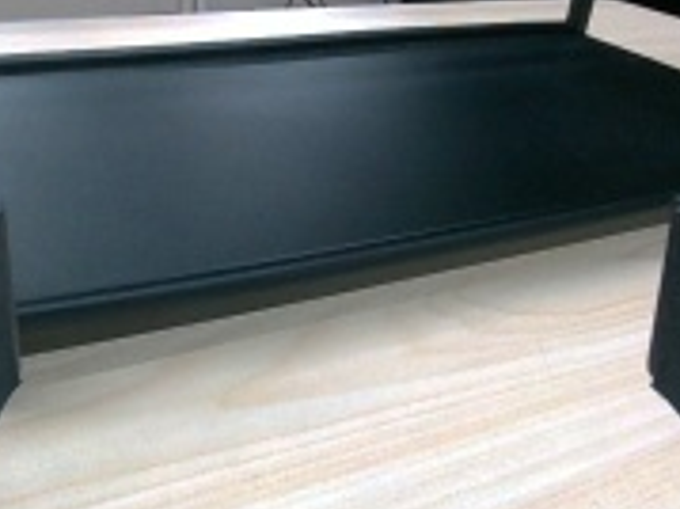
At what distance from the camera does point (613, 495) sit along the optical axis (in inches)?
6.77

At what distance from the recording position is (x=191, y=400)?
17.4 centimetres

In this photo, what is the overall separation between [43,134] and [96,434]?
0.133 m

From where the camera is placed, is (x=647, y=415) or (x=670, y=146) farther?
(x=670, y=146)

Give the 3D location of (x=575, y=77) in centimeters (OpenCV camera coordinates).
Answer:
(10.6, -8.1, 37.9)

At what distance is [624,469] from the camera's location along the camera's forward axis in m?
0.178

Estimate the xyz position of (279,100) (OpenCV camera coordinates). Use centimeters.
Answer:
(-2.4, -5.9, 31.2)

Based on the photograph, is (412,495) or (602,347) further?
(602,347)

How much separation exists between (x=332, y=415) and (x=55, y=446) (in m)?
0.056

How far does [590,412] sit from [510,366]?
0.067 feet

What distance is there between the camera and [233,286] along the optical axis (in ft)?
0.650

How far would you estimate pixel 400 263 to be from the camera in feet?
0.733

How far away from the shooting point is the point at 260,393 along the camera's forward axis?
0.180 metres

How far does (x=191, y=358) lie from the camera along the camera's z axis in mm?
187

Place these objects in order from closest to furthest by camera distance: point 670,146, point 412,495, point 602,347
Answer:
point 412,495 → point 602,347 → point 670,146

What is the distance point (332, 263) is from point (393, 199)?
49 millimetres

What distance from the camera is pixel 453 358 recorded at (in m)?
0.201

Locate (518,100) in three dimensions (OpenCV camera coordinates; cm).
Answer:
(7.3, -6.4, 34.4)

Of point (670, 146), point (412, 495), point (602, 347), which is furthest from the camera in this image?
point (670, 146)

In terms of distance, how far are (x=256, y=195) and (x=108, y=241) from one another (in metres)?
0.050

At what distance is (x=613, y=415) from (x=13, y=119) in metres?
0.203

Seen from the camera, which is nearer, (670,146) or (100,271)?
(100,271)

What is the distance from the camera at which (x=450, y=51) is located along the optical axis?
0.392m
